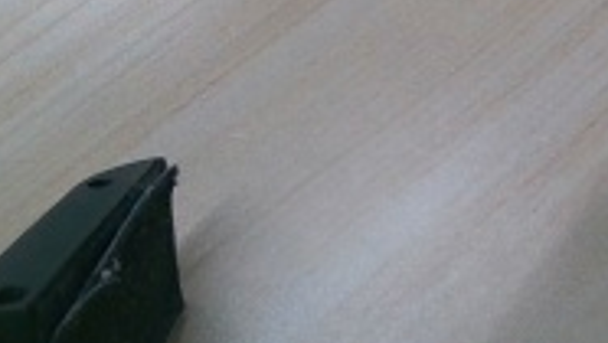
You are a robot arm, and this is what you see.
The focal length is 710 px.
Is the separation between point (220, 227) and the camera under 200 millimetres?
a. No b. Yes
b. Yes
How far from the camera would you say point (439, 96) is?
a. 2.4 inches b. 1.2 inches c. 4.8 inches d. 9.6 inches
c. 4.8 inches
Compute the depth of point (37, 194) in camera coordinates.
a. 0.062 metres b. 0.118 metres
b. 0.118 metres
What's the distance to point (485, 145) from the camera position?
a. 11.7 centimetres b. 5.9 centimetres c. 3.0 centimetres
a. 11.7 centimetres
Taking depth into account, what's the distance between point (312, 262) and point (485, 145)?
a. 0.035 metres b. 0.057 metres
a. 0.035 metres
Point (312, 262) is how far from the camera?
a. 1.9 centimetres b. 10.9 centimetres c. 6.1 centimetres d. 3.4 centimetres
b. 10.9 centimetres
